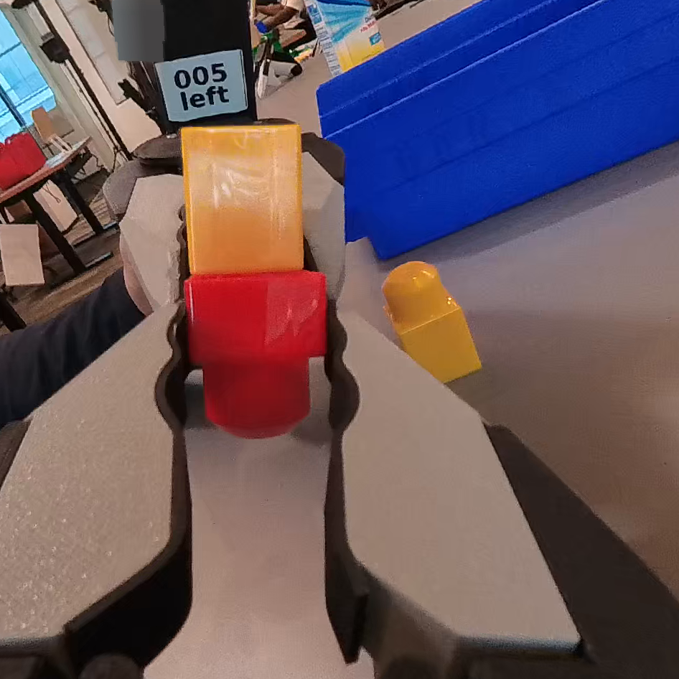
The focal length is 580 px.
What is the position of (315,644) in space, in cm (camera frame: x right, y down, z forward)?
(-1.1, 11.1, 20.5)

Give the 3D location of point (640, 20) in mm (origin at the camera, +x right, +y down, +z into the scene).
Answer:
(162, -178, 361)

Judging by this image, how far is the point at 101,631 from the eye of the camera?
0.197ft

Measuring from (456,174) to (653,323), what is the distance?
0.172 meters

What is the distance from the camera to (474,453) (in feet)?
0.300

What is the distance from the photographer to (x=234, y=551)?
0.256 meters

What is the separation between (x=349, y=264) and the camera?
46.0cm

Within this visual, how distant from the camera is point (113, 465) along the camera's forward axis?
0.263 feet

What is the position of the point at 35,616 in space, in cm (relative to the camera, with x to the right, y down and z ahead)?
(-3.5, 3.1, 5.9)

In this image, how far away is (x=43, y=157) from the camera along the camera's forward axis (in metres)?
4.248

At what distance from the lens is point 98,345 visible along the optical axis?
14.71 inches

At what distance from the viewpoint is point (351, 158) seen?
0.386m

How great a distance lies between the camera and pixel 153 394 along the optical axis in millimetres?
96
